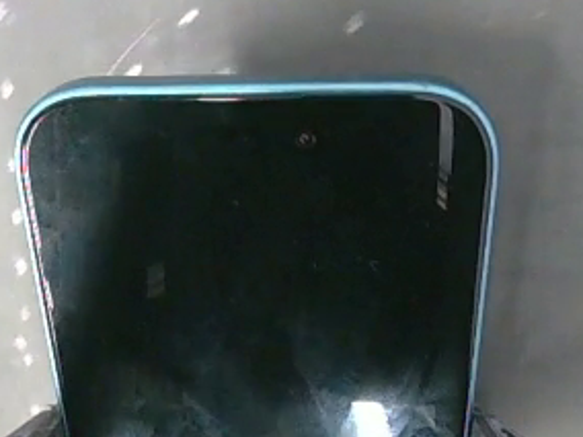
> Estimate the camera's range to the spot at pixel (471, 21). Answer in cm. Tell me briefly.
Estimated at 12.7 cm.
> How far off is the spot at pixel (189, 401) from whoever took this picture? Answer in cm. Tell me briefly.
13.3 cm from the camera.
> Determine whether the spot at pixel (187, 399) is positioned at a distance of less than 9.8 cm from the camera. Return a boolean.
false
